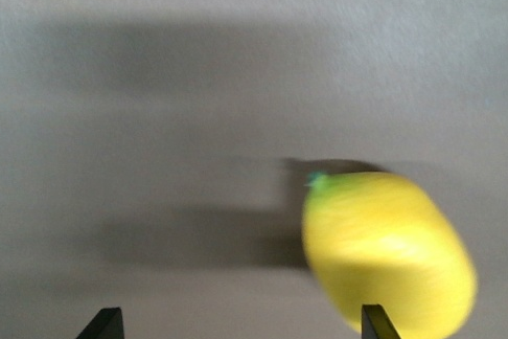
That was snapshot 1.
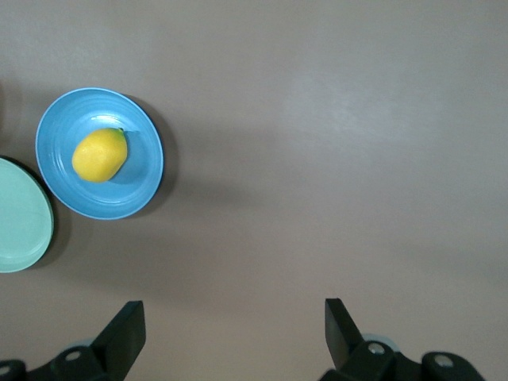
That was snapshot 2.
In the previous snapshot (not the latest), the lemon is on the right.
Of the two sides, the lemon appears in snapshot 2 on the left.
